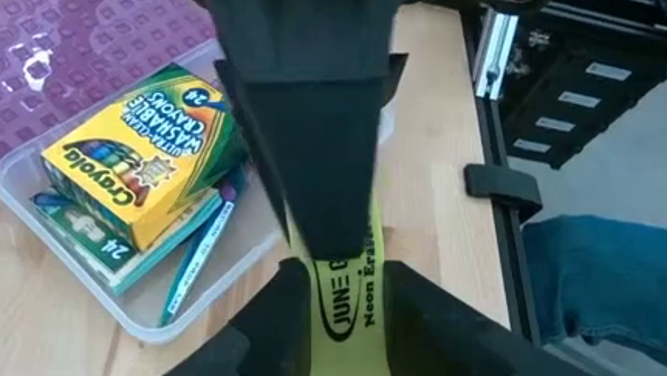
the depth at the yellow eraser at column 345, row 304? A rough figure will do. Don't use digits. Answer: One hundred millimetres
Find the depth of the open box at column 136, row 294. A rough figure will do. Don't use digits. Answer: Two hundred sixty millimetres
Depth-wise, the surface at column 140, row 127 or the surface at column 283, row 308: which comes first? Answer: The surface at column 283, row 308
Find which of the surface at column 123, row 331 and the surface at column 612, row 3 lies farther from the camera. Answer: The surface at column 612, row 3
